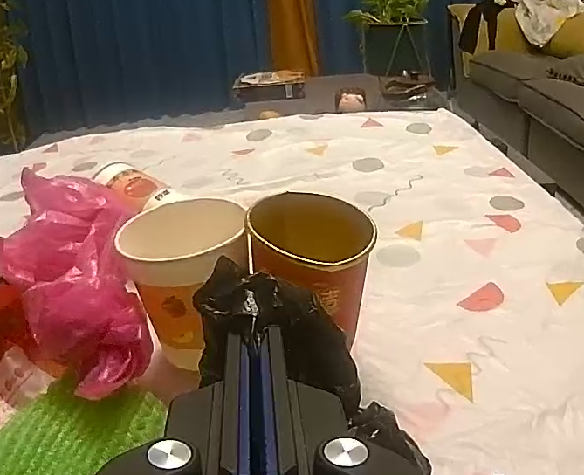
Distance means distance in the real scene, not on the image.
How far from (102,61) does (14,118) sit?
101.2cm

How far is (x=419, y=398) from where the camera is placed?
0.264m

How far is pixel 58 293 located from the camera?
0.253m

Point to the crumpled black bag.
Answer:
[282, 337]

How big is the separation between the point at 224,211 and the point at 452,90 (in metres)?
3.071

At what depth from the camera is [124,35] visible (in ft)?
10.253

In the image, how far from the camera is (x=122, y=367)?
246 millimetres

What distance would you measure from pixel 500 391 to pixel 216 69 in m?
3.269

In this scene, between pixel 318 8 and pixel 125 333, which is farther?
pixel 318 8

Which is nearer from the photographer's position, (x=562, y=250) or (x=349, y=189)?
(x=562, y=250)

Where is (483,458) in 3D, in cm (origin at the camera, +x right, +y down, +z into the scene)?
(8.9, 10.2, 22.4)

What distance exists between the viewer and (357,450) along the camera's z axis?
80mm

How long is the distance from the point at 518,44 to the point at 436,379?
9.033 ft

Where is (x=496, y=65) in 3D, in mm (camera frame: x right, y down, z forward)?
(957, -782, 2289)

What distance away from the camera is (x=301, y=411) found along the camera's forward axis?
0.094m

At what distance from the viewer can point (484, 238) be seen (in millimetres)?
405

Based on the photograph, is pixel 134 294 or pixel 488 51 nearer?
pixel 134 294

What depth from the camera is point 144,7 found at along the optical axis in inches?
120.49
